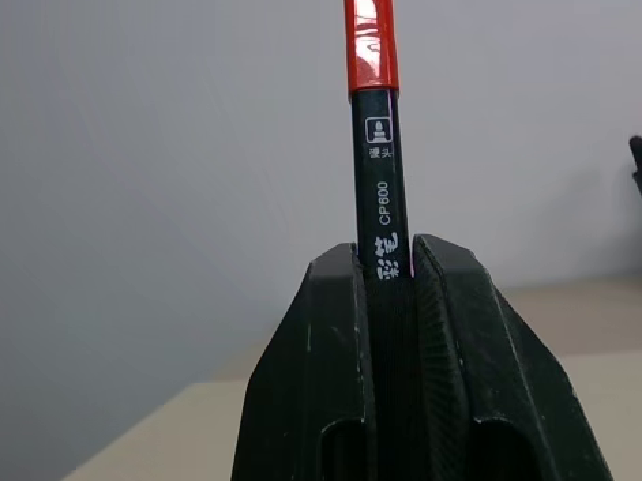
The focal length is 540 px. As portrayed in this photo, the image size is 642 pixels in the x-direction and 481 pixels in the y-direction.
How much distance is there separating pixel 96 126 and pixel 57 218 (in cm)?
16.6

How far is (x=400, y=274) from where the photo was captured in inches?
3.59

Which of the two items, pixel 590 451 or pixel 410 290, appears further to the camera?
pixel 410 290

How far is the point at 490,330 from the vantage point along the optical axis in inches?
2.60

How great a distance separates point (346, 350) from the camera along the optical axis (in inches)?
2.55

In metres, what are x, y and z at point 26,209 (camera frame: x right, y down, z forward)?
(-0.466, -0.050, 0.859)

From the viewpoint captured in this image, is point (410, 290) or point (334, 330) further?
point (410, 290)

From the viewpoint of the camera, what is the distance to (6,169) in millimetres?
858

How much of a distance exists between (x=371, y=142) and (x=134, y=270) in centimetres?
75.3

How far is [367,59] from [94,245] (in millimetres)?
788

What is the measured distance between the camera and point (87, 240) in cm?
81.6

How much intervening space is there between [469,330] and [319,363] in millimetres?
19

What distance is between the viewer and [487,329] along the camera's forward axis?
0.218 feet

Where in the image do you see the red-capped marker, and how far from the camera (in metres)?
(371, 101), 0.103 metres

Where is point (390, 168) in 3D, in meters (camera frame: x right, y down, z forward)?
(0.013, -0.013, 0.099)

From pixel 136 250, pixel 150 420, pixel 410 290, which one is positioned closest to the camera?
pixel 410 290

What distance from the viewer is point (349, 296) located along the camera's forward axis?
7.5cm

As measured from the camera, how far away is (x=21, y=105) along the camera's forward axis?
0.82m
